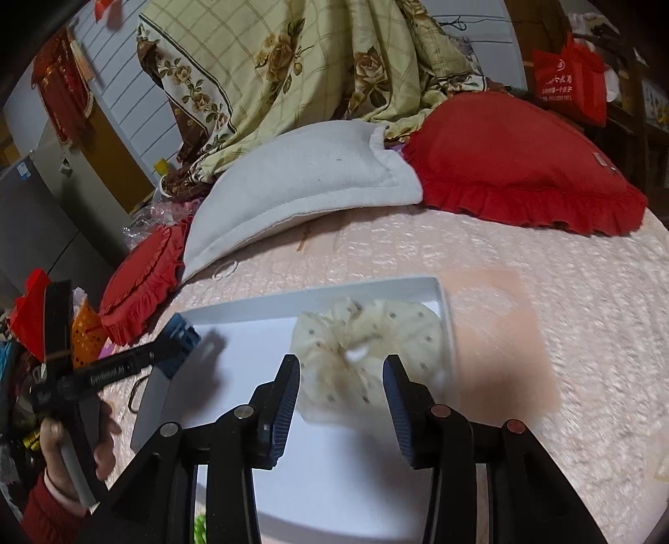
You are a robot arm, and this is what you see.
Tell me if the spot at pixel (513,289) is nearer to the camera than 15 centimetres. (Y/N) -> N
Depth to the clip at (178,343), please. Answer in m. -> 0.230
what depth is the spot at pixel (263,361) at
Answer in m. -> 0.249
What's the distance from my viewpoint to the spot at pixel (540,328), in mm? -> 162
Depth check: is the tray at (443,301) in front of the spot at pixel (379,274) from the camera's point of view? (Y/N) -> Y
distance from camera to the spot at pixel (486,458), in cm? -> 6.1
